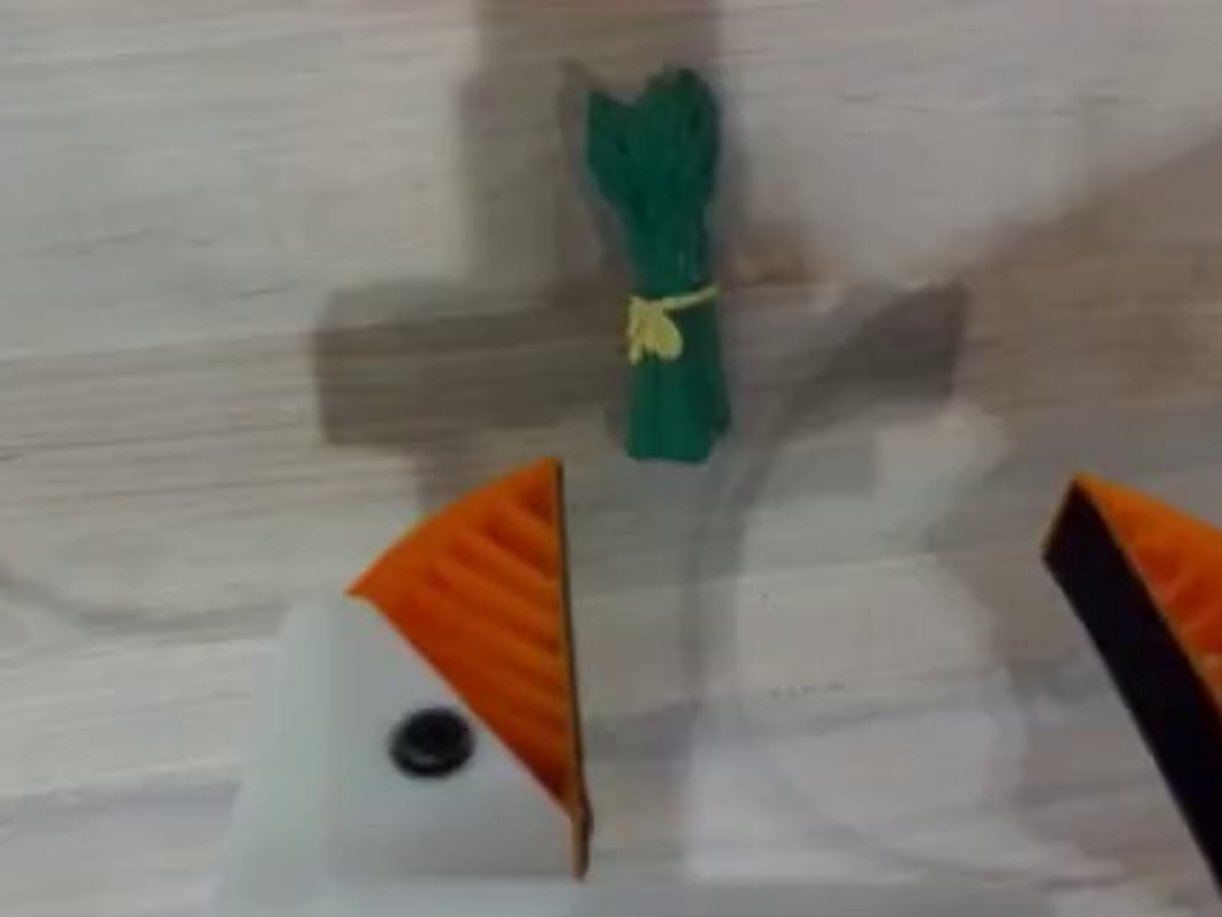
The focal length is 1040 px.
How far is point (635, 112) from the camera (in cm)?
26.9
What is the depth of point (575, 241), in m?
0.283
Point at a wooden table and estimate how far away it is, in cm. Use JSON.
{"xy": [32, 429], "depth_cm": 28.1}
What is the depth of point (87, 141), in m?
0.261
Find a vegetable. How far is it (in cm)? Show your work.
Pixel: (658, 264)
Opposite edges: (651, 79), (663, 458)
Size in the image = √((663 − 651)² + (458 − 79)²) = 379 px
True size ≈ 9.8 cm
Distance from the camera = focal length × true size / size in the image = 1040 × 9.8 / 379 = 26.9 cm
